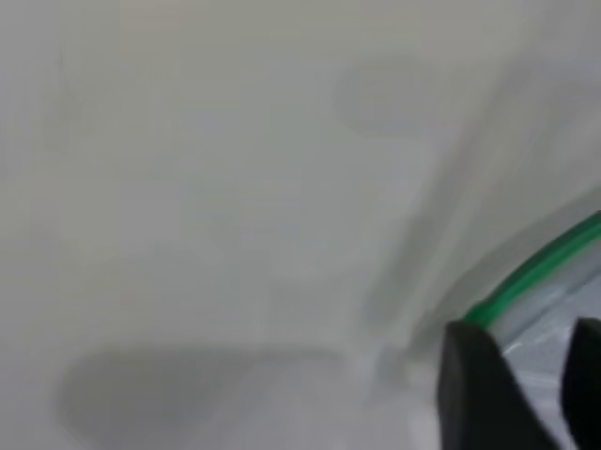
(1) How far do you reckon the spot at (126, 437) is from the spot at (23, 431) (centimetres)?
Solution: It's about 3.1 cm.
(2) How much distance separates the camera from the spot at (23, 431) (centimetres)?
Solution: Close to 17.9 cm.
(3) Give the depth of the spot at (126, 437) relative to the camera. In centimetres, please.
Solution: That's 18.3 cm.
